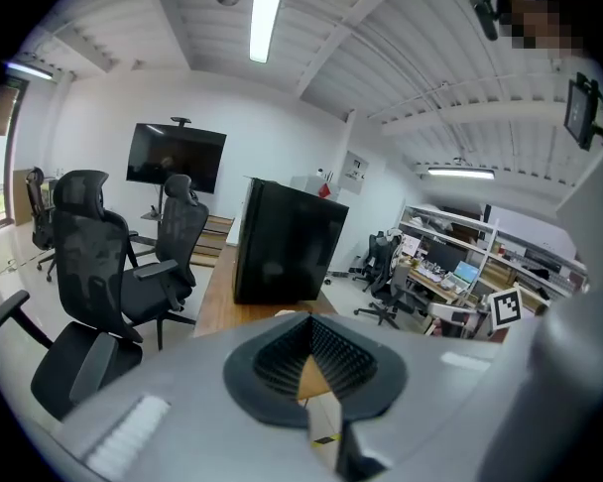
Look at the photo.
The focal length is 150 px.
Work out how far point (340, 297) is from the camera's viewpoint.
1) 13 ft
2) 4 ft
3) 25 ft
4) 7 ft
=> 4)
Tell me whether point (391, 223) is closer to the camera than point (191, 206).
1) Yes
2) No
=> 2)
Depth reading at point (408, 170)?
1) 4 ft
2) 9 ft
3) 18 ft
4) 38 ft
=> 2)
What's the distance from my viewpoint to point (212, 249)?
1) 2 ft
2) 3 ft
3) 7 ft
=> 3)
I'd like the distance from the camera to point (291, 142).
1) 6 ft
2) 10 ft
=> 1)
